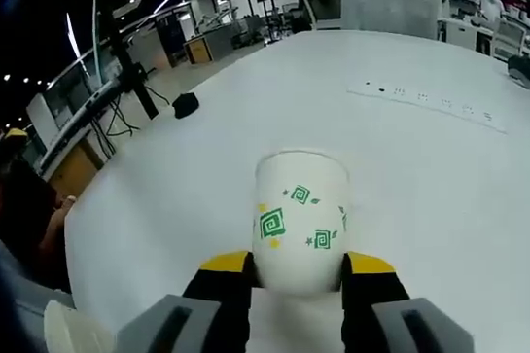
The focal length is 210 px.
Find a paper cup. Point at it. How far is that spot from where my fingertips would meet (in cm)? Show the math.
Where the fingertips would meet: pixel (312, 237), depth ~ 12.8 cm
Paper cup: pixel (301, 186), depth ~ 11.0 cm
Ahead = object depth - fingertip depth = 11.0 - 12.8 = -1.8 cm
Right of the fingertips ~ -0.8 cm
Down from the fingertips ~ -3.8 cm
Straight-line distance = sqrt(ahead**2 + right**2 + down**2) = sqrt((-1.8)**2 + (-0.8)**2 + (-3.8)**2) = 4.3 cm
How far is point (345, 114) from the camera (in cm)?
29.0
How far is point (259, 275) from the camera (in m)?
0.09
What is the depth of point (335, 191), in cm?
11.8
